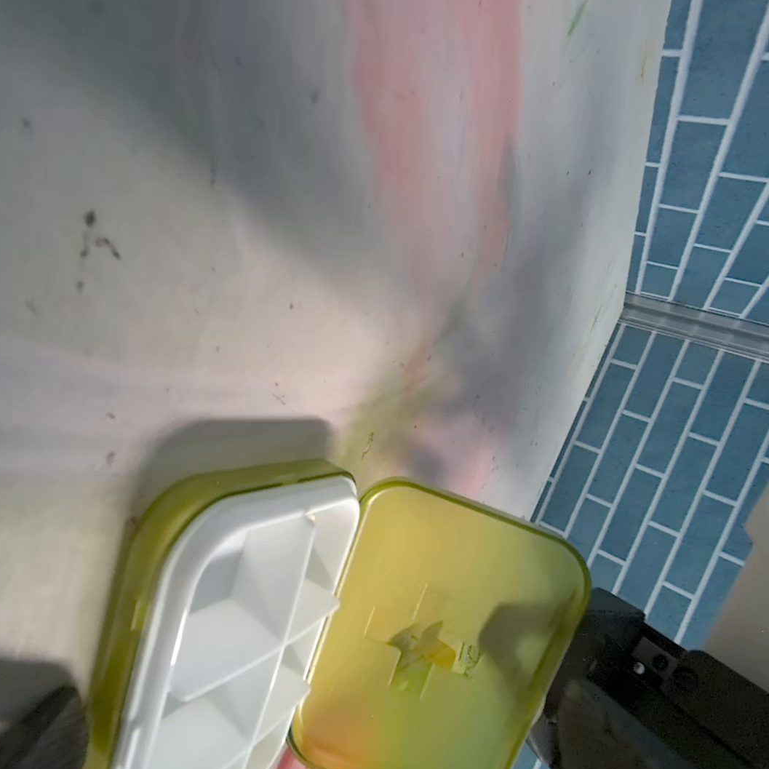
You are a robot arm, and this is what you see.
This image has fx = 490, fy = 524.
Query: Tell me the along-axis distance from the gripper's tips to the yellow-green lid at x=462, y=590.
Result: Roughly 5.0 cm.
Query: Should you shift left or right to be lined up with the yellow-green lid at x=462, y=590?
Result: Right.
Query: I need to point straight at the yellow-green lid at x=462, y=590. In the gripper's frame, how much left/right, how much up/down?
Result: 4.4 cm to the right, 2.7 cm down.
